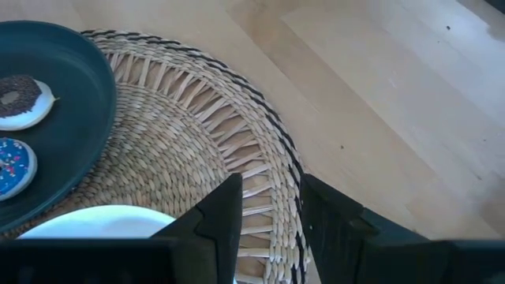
> From the gripper's fingertips, what is the position of the donut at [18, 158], in inches? Axes: x right, y down, z forward.
(-7.4, -0.3, 3.2)
